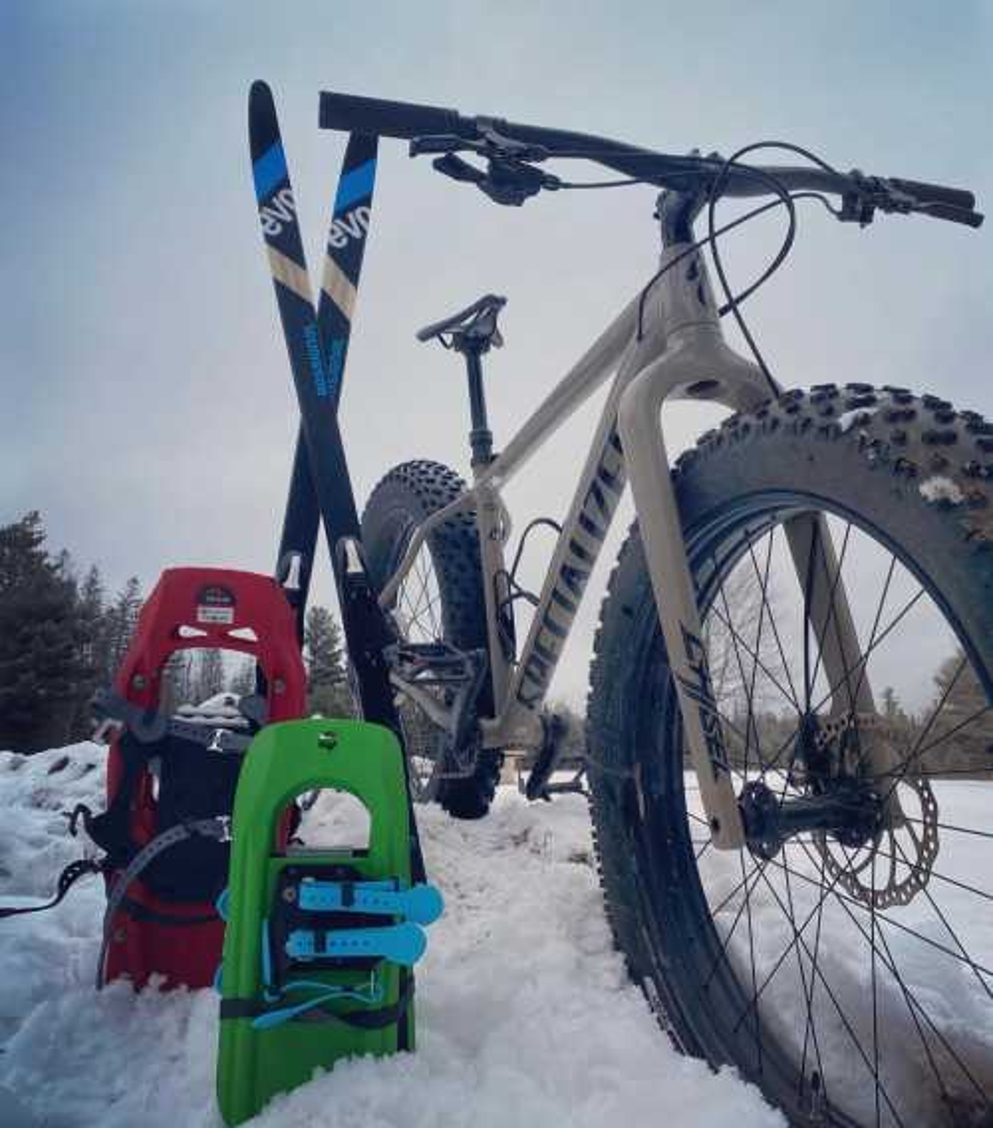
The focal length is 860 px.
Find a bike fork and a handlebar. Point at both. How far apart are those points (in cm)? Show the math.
Bike fork: at (666, 543), depth ~ 83.2 cm
Handlebar: at (642, 157), depth ~ 89.2 cm
Gap in the image plane ~ 40.1 cm
Depth gap = 89.2 - 83.2 = 6.0 cm
Straight-line distance = sqrt(gap in the image plane**2 + depth gap**2) = sqrt(40.1**2 + 6.0**2) = 40.5 cm
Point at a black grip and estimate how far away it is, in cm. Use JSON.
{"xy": [388, 116], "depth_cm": 82.8}
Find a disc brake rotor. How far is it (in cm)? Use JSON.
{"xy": [892, 841], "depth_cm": 73.6}
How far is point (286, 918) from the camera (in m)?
0.654
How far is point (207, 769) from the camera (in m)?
0.941
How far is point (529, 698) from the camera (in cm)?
128.3
